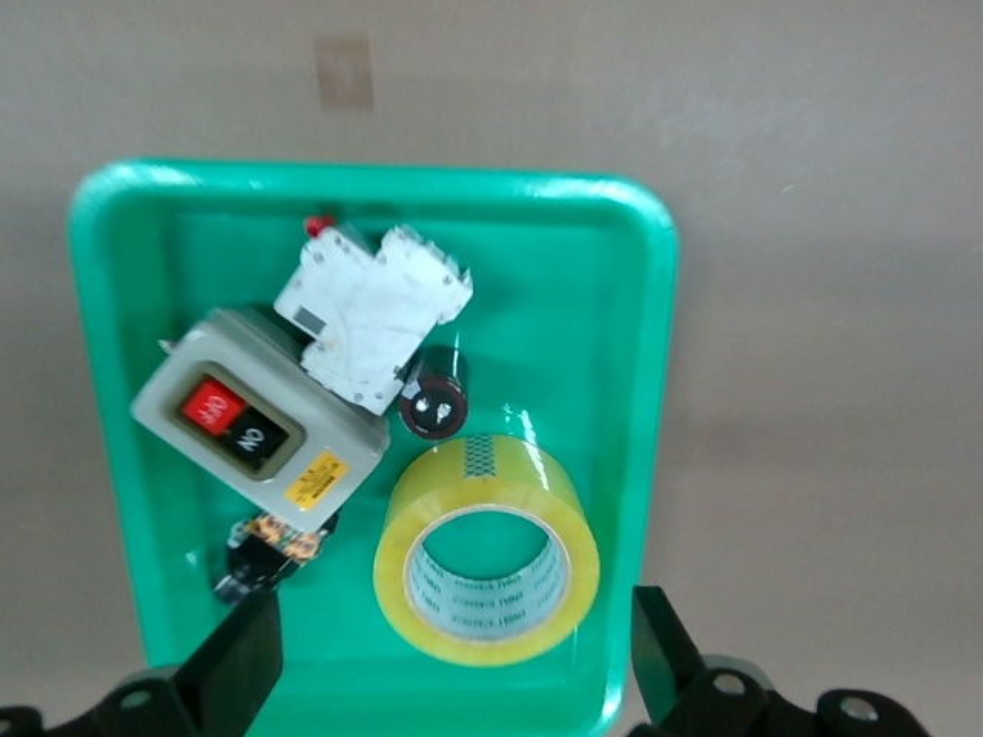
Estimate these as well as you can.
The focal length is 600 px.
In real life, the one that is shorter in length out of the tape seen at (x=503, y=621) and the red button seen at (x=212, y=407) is the red button.
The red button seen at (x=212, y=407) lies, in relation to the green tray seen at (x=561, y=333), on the left side of it in the image.
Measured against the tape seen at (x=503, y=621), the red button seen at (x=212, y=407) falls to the left in the image.
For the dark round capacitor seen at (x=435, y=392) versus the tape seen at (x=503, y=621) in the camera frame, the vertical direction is up.
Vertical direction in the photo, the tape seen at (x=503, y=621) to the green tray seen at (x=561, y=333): up.
